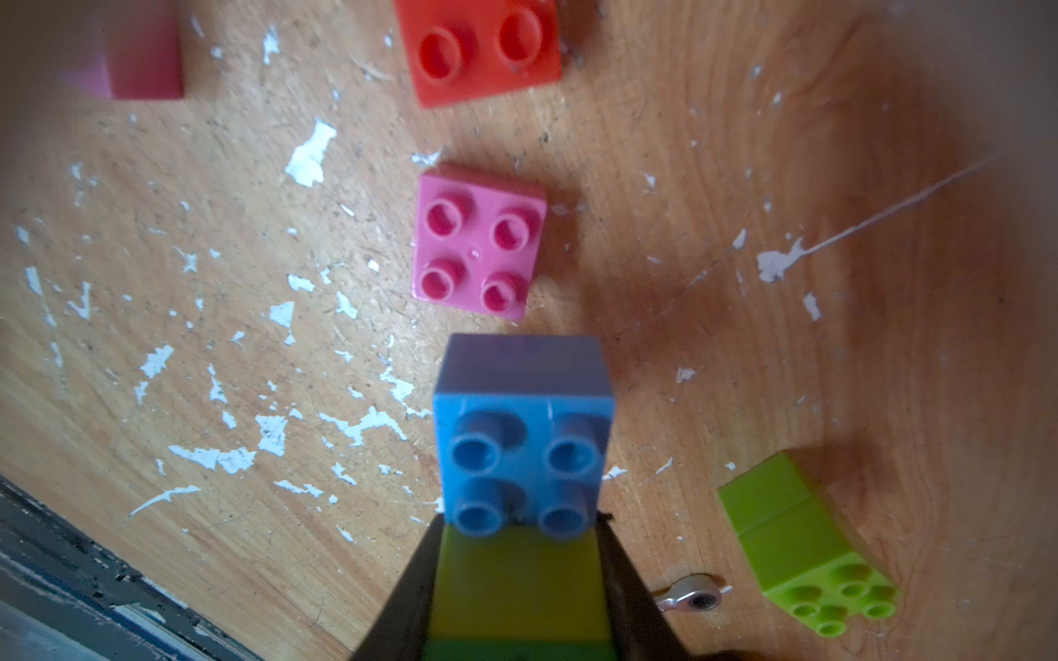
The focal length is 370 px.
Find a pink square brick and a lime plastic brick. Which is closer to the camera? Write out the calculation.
Pink square brick: at (479, 216), depth ≈ 9.1 cm
Lime plastic brick: at (519, 588), depth ≈ 6.7 cm
Compare the depths: 6.7 < 9.1
Closer to the camera: lime plastic brick
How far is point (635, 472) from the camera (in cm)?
15.5
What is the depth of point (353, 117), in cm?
10.1
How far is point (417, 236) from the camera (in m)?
0.094
